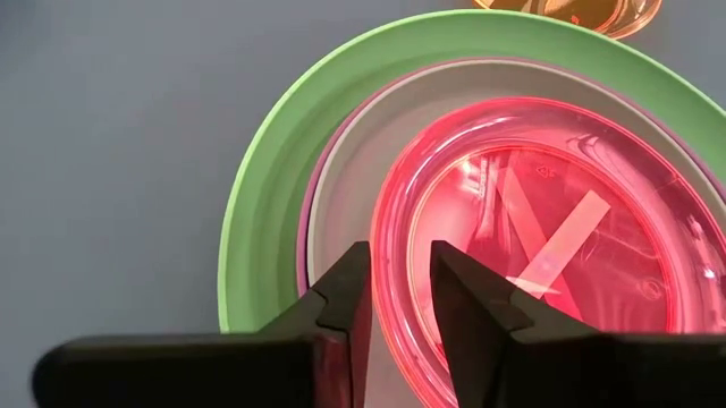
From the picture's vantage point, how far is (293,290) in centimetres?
14.4

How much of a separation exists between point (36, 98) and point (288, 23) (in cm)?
14.7

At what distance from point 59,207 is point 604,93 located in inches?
10.76

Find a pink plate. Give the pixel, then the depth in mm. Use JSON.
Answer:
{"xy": [545, 244], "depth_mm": 165}

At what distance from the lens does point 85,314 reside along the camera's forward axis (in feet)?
0.52

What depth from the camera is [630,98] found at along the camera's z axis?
0.650 ft

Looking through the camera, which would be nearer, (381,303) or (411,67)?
(381,303)

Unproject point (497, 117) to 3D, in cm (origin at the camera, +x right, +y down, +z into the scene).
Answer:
(6.1, -3.9, 16.5)

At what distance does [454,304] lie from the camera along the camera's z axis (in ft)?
0.27

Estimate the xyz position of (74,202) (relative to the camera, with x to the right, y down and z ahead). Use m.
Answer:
(-0.140, -0.001, 0.177)

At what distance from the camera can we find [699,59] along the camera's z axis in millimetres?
269

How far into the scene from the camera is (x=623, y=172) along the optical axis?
0.17 m

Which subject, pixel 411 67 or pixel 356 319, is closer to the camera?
pixel 356 319

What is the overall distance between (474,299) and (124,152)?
19.3 centimetres

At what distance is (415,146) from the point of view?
5.99 inches

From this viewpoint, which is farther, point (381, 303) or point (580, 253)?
point (580, 253)

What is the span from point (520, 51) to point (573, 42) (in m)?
0.03

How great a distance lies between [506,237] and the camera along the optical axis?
164 millimetres
